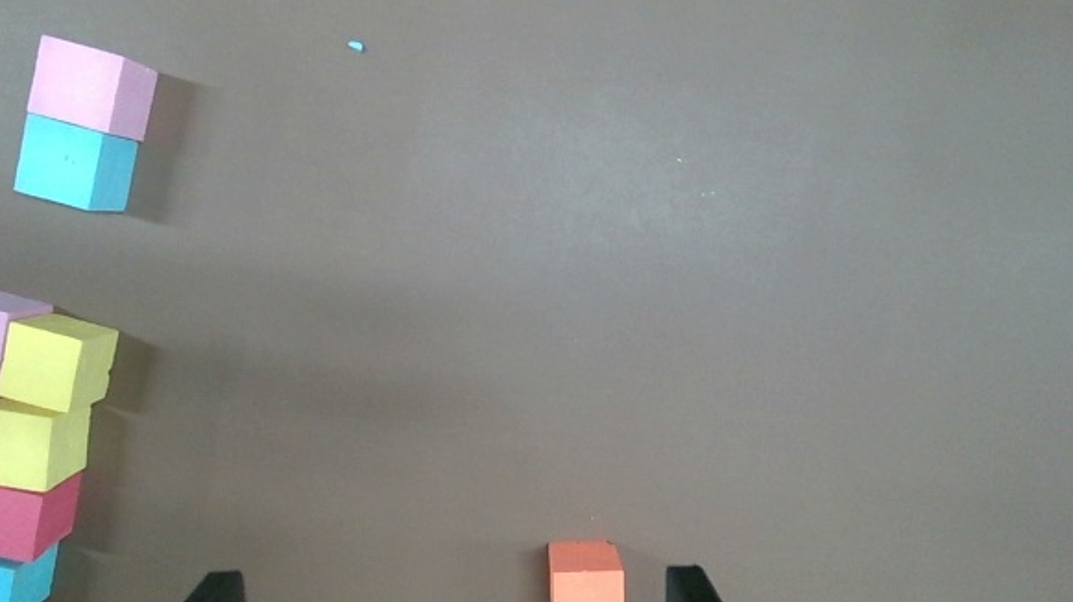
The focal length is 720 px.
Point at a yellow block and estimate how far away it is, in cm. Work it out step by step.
Pixel: (60, 359)
Endpoints: (47, 409), (66, 316)
Size in pixels = √((66 - 47)² + (409 - 316)²) = 95 px
Real size ≈ 7.7 cm
Distance from the camera = focal length · real size / size in pixels = 720 · 7.7 / 95 = 58.4 cm
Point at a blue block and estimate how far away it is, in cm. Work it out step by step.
Pixel: (80, 167)
Endpoints: (65, 203), (85, 128)
Size in pixels = √((85 - 65)² + (203 - 128)²) = 78 px
Real size ≈ 6.0 cm
Distance from the camera = focal length · real size / size in pixels = 720 · 6.0 / 78 = 55.4 cm
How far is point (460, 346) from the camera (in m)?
0.629
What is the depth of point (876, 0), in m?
0.598
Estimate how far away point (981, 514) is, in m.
0.658
